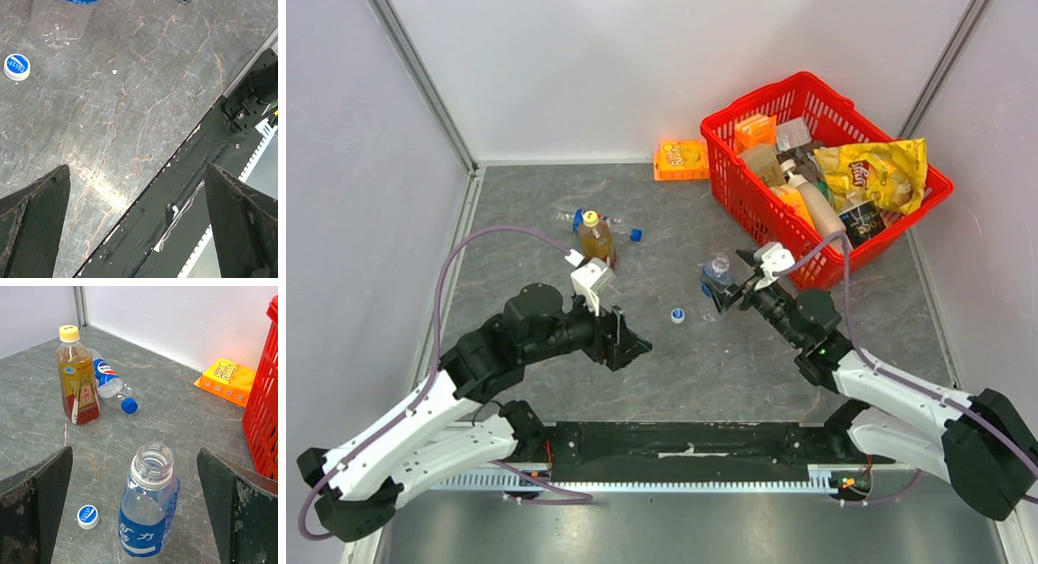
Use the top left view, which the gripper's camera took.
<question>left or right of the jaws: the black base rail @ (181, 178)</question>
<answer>That's right.</answer>
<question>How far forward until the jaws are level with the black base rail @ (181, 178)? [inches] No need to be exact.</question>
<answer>Around 6 in to go.</answer>
